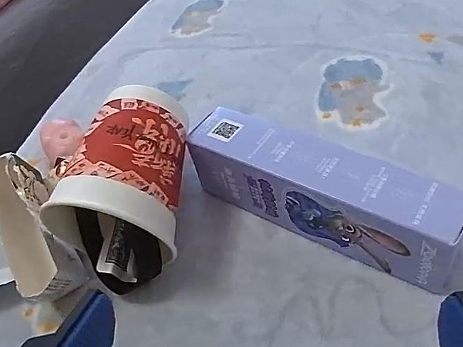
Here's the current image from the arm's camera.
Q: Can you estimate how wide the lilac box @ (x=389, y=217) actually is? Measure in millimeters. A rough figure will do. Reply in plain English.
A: For the lilac box @ (x=389, y=217), the width is 50 mm.
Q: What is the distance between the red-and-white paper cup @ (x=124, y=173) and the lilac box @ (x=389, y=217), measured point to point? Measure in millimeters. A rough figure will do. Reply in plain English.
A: The direct distance between the red-and-white paper cup @ (x=124, y=173) and the lilac box @ (x=389, y=217) works out to 120 mm.
